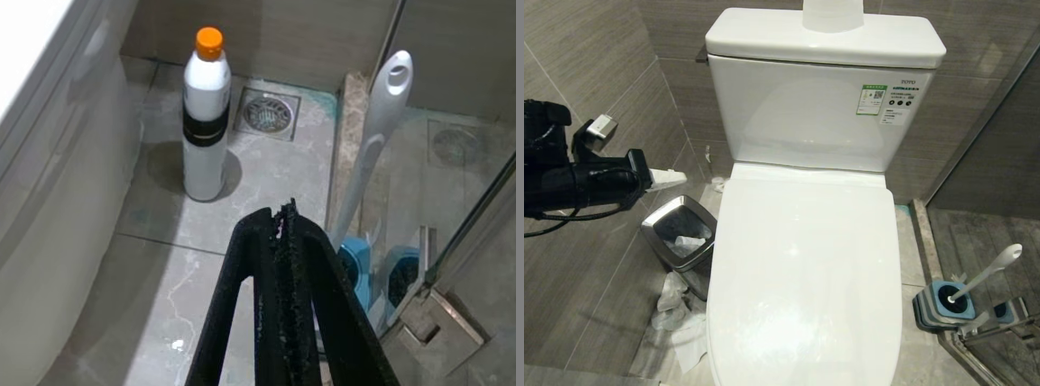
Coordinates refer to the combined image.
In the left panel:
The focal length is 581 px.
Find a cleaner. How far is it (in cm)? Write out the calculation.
Location: (206, 116)
Edges: (182, 112), (229, 115)
Apparent span = √((229 − 182)² + (115 − 112)²) = 47 px
True span ≈ 5.9 cm
Distance = focal length × true span ÷ apparent span = 581 × 5.9 ÷ 47 = 72.9 cm
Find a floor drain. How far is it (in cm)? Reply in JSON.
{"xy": [267, 113], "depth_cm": 94.9}
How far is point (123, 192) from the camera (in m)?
0.87
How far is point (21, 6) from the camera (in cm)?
47.5
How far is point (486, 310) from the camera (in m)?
0.41
